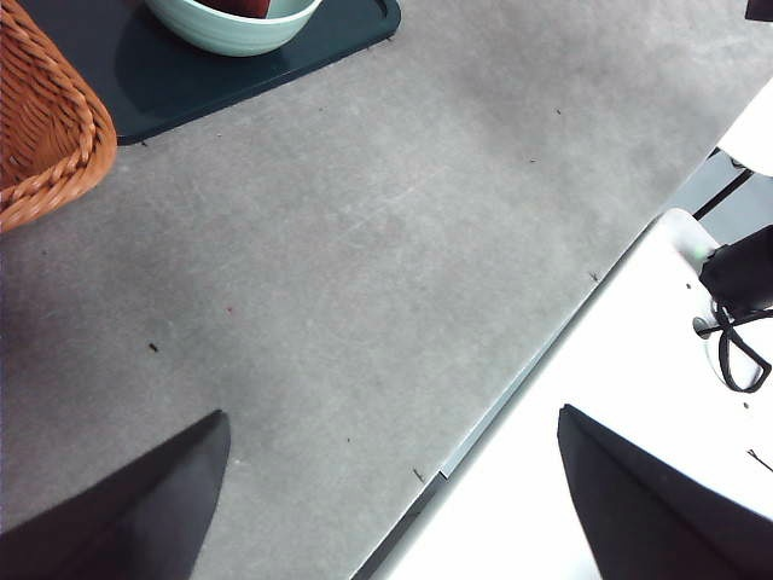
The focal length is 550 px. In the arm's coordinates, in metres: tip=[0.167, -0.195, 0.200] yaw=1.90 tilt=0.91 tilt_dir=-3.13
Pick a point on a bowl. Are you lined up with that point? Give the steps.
Bowl: at (221, 33)
Where the gripper would land if lowered vertically: (264, 511)
Error right in the picture ≈ -0.060 m
Error up in the picture ≈ 0.245 m
Picture right, in the arm's axes = (cos(yaw), sin(yaw)) = (cos(1.90), sin(1.90)) = (-0.323, 0.946)
Picture up, in the arm's axes = (-sin(yaw), cos(yaw)) = (-0.946, -0.323)
Move = error right × picture right + error up × picture up = -0.060 × (-0.323, 0.946) + 0.245 × (-0.946, -0.323) = (-0.212, -0.136) m
Goal = tip + move = (0.167, -0.195) + (-0.212, -0.136) = (-0.045, -0.331) m
Length of the move = √((-0.212)² + (-0.136)²) = 0.252 m
Lined up (within 0.02 m)? 0.252 ≥ 0.02, so no
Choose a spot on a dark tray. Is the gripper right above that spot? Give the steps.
Dark tray: at (157, 83)
Where the gripper would land if lowered vertically: (264, 511)
Error right in the picture ≈ -0.092 m
Error up in the picture ≈ 0.237 m
Picture right, in the arm's axes = (cos(yaw), sin(yaw)) = (cos(1.90), sin(1.90)) = (-0.323, 0.946)
Picture up, in the arm's axes = (-sin(yaw), cos(yaw)) = (-0.946, -0.323)
Move = error right × picture right + error up × picture up = -0.092 × (-0.323, 0.946) + 0.237 × (-0.946, -0.323) = (-0.194, -0.164) m
Goal = tip + move = (0.167, -0.195) + (-0.194, -0.164) = (-0.027, -0.359) m
Length of the move = √((-0.194)² + (-0.164)²) = 0.254 m
Lined up (within 0.02 m)? 0.254 ≥ 0.02, so no
